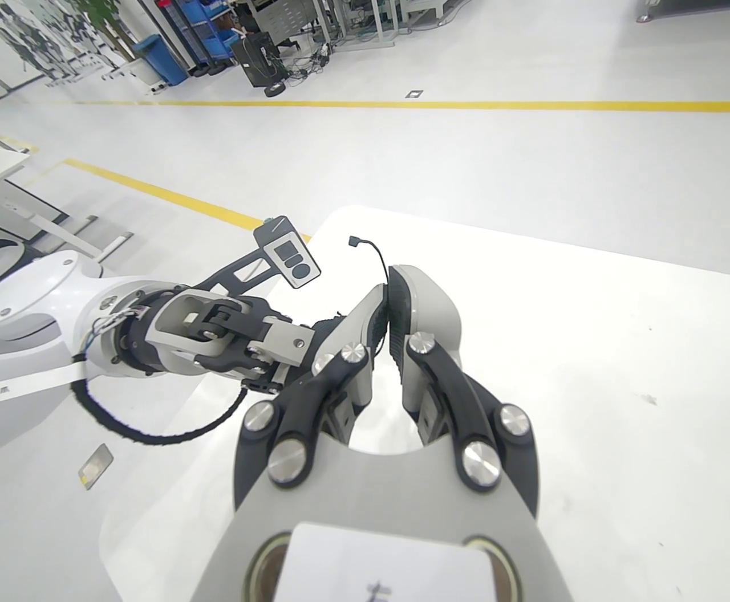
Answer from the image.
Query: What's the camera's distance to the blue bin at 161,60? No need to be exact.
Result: around 369 cm
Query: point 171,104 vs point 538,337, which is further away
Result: point 171,104
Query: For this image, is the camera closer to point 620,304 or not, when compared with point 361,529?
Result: no
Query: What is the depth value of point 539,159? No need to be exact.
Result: around 142 cm
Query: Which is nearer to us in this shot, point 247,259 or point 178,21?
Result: point 247,259
